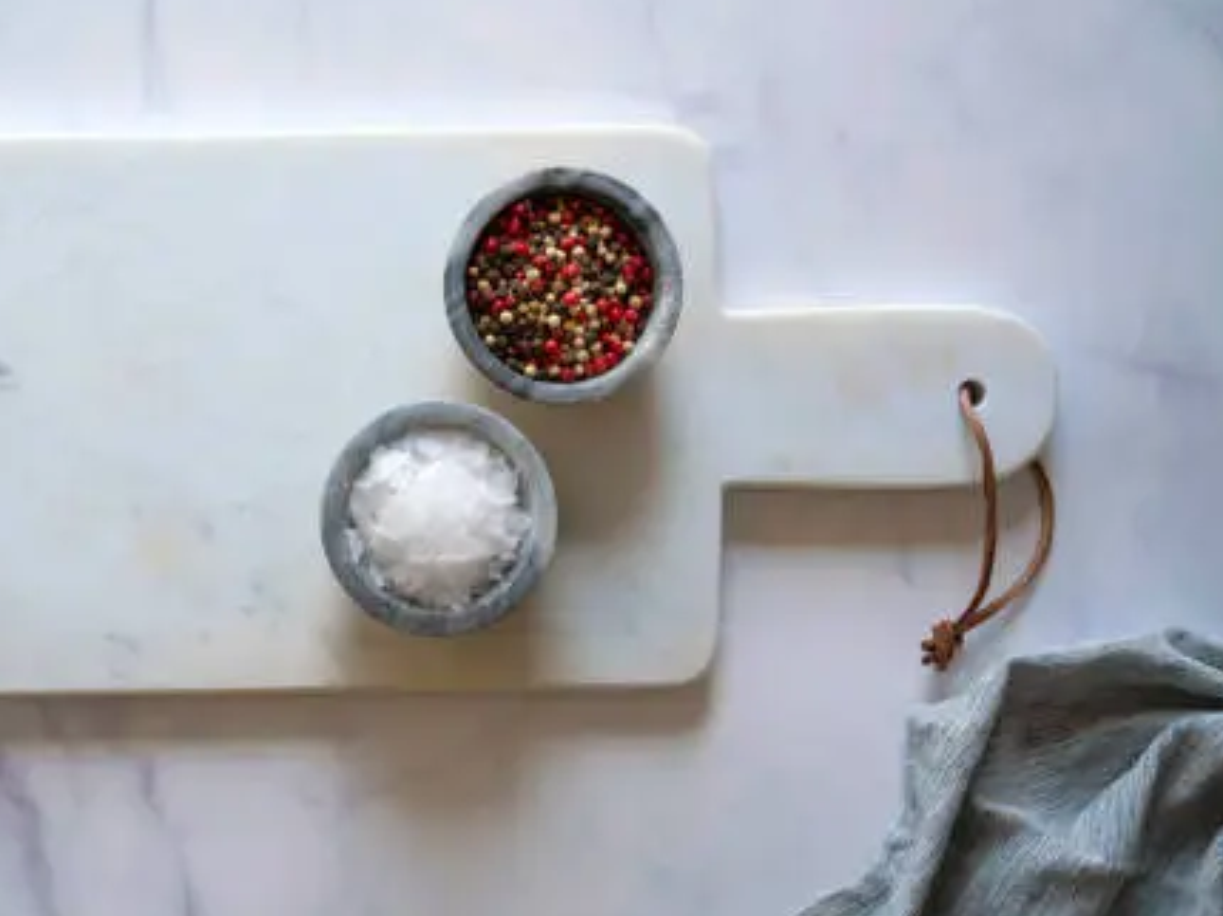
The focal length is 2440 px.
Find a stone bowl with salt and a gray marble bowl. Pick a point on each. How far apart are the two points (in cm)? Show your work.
Stone bowl with salt: pixel (439, 519), depth ≈ 64.7 cm
Gray marble bowl: pixel (351, 544), depth ≈ 65.7 cm
Offset in the image plane ≈ 2.5 cm
Depth offset = 65.7 − 64.7 = 1.0 cm
Straight-line distance = √(offset in the image plane² + depth offset²) = √(2.5² + 1.0²) = 2.7 cm
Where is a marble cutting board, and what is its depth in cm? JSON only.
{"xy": [211, 411], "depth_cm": 69.8}
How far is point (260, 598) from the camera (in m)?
0.696
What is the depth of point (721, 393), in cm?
69.3
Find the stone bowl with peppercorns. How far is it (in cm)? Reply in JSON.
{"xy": [564, 285], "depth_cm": 66.4}
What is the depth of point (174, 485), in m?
0.698
